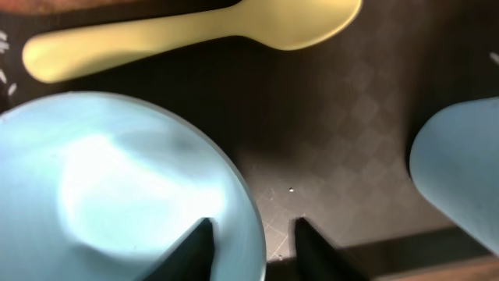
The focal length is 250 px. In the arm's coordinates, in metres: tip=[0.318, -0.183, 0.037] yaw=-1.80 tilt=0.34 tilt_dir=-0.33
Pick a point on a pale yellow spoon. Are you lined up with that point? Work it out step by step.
Pale yellow spoon: pixel (68, 54)
Spot straight below the gripper: (249, 230)
Gap right in the picture ≈ -0.085 m
Gap up in the picture ≈ 0.070 m
Picture right, in the arm's axes = (cos(yaw), sin(yaw)) = (cos(-1.80), sin(-1.80)) = (-0.227, -0.974)
Picture up, in the arm's axes = (-sin(yaw), cos(yaw)) = (0.974, -0.227)
Move = gap right × picture right + gap up × picture up = -0.085 × (-0.227, -0.974) + 0.070 × (0.974, -0.227) = (0.087, 0.067) m
New position = tip + move = (0.318, -0.183) + (0.087, 0.067) = (0.405, -0.116) m
Distance to move = √(0.087² + 0.067²) = 0.110 m
Lined up (within 0.02 m)? 0.110 ≥ 0.02, so no
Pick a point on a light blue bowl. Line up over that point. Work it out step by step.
Light blue bowl: pixel (115, 174)
Spot straight below the gripper: (249, 230)
Gap right in the picture ≈ -0.068 m
Gap up in the picture ≈ 0.011 m
Picture right, in the arm's axes = (cos(yaw), sin(yaw)) = (cos(-1.80), sin(-1.80)) = (-0.227, -0.974)
Picture up, in the arm's axes = (-sin(yaw), cos(yaw)) = (0.974, -0.227)
Move = gap right × picture right + gap up × picture up = -0.068 × (-0.227, -0.974) + 0.011 × (0.974, -0.227) = (0.026, 0.064) m
New position = tip + move = (0.318, -0.183) + (0.026, 0.064) = (0.344, -0.119) m
Distance to move = √(0.026² + 0.064²) = 0.069 m
Lined up before moving (within 0.02 m)? 0.069 ≥ 0.02, so no
